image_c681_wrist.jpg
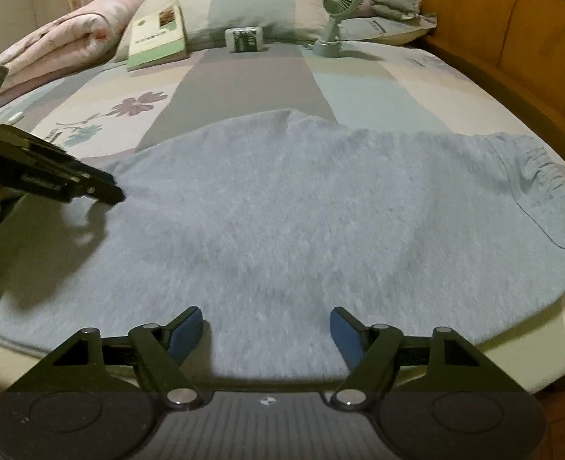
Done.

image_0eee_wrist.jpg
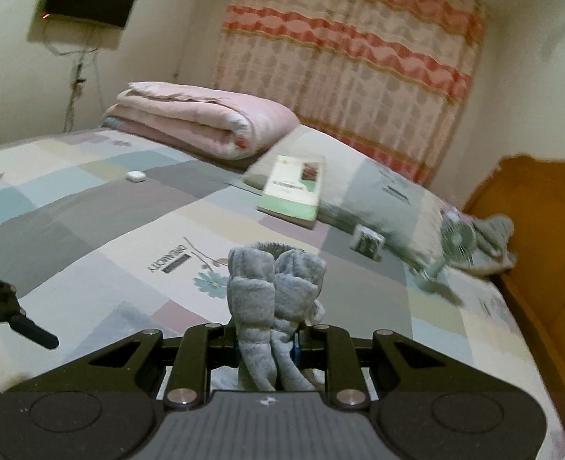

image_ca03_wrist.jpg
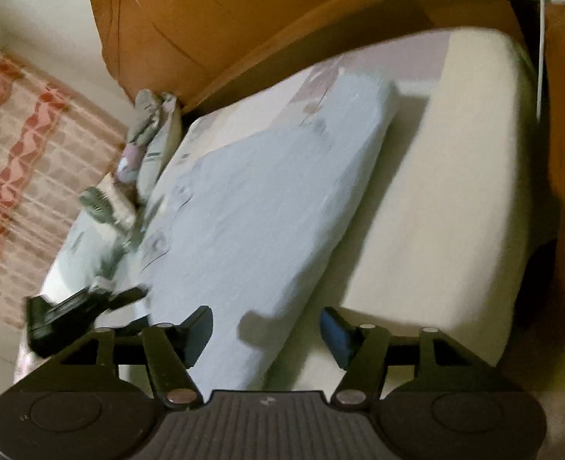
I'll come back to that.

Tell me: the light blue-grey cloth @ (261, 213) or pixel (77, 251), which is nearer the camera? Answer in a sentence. Of the light blue-grey cloth @ (261, 213) and pixel (77, 251), the lower depth value goes to the light blue-grey cloth @ (261, 213).
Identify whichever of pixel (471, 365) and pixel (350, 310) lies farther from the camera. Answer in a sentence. Of the two, pixel (471, 365) and pixel (350, 310), the farther is pixel (350, 310).
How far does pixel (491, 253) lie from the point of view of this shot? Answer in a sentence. Along the camera's viewing axis, pixel (491, 253) is 11 cm out.
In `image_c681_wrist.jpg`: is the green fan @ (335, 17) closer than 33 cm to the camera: No.
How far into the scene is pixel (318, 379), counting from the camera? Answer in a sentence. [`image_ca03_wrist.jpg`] Pixel (318, 379) lies at roughly 14 cm from the camera.
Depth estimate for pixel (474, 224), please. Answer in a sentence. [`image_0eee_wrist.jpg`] The camera depth at pixel (474, 224) is 95 cm.
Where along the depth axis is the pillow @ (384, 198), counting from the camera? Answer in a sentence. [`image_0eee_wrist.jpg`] The photo places the pillow @ (384, 198) at a depth of 83 cm.
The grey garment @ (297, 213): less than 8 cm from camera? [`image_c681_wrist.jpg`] No.
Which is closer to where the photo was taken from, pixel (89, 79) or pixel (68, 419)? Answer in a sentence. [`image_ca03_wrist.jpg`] Looking at pixel (89, 79) and pixel (68, 419), the camera sits closer to pixel (68, 419).
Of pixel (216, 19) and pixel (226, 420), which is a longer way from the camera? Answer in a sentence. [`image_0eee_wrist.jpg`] Comparing how far pixel (216, 19) and pixel (226, 420) are from the camera, the farther is pixel (216, 19).
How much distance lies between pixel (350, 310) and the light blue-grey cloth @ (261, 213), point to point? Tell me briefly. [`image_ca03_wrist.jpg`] Straight-line distance, pixel (350, 310) to the light blue-grey cloth @ (261, 213): 10 cm.
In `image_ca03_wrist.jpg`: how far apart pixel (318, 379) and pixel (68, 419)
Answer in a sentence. Pixel (318, 379) and pixel (68, 419) sit about 13 cm from each other.
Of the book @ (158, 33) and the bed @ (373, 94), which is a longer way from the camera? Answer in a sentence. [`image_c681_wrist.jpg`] Comparing the bed @ (373, 94) and the book @ (158, 33), the more distant object is the book.
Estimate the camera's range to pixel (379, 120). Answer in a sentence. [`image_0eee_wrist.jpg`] From the lens, pixel (379, 120) is about 221 cm away.
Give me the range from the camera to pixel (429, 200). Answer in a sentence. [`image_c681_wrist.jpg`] From the lens, pixel (429, 200) is about 21 cm away.
